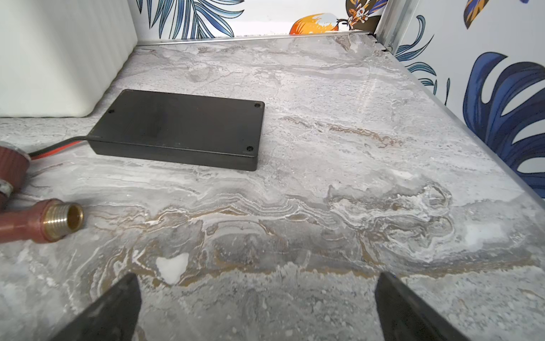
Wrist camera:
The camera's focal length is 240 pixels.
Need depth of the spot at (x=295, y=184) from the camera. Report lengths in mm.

approximately 211 millimetres

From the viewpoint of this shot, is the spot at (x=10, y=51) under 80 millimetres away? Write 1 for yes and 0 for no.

0

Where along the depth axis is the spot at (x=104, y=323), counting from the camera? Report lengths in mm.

approximately 74 millimetres

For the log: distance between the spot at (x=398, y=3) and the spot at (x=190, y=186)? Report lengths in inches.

approximately 16.9 inches

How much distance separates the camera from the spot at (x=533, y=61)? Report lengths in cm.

approximately 25.6 centimetres

